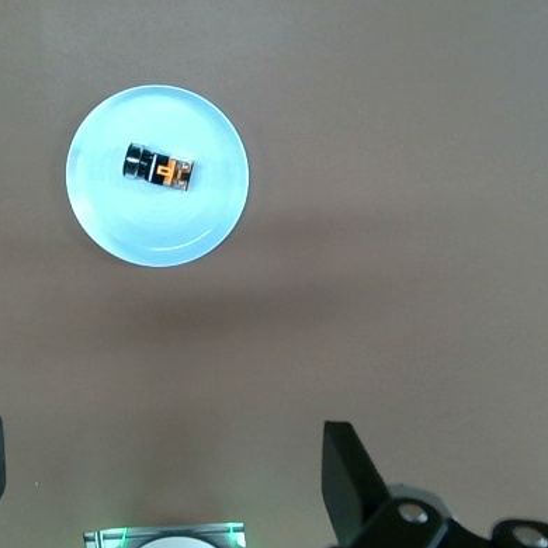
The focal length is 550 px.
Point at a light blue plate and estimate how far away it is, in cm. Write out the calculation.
Location: (155, 226)
Edge pixels: (66, 176), (248, 176)
Size in pixels = 248 − 66 = 182 px
Real size ≈ 18.4 cm
Depth = focal length × real size / size in pixels = 550 × 18.4 / 182 = 55.6 cm
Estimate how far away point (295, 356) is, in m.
0.618
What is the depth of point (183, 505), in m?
0.658
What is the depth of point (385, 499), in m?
0.113
